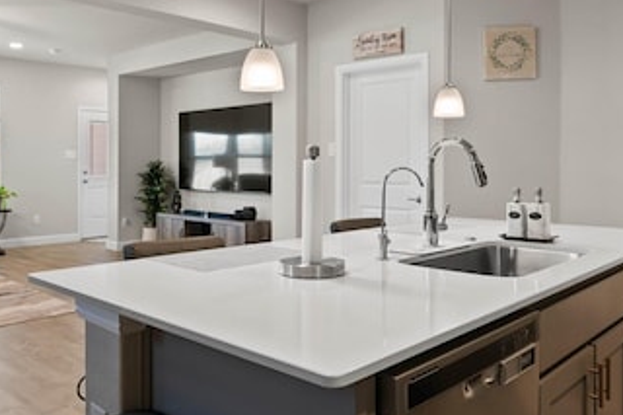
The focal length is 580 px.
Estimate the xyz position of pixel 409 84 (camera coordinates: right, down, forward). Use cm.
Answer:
(80, -101, 471)

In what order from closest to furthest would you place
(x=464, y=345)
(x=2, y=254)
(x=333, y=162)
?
(x=464, y=345), (x=333, y=162), (x=2, y=254)

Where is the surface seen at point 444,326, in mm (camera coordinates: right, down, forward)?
(267, 235, 1204)

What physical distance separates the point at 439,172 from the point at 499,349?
3.32 metres

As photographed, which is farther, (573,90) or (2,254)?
(2,254)

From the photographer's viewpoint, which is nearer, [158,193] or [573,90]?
[573,90]

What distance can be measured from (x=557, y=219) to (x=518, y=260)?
2.36 metres

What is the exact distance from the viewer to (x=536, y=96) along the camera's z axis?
4.41 meters

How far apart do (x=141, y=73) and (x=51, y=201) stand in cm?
252

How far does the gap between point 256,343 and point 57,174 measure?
8271 mm

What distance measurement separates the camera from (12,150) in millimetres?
7981

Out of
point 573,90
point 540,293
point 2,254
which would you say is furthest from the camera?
point 2,254

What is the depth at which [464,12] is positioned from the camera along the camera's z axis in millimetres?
4401

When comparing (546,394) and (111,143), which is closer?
(546,394)

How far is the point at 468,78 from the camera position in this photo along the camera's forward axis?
4.44 meters

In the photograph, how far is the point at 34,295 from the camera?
17.0 ft

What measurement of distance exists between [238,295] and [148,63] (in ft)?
20.2

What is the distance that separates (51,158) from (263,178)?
369 centimetres

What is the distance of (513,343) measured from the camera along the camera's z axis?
138cm

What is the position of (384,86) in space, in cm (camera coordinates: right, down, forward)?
(61, -103, 488)

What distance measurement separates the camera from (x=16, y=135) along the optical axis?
8.00 metres

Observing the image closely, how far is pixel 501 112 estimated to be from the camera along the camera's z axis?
175 inches

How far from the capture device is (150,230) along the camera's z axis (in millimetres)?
7799
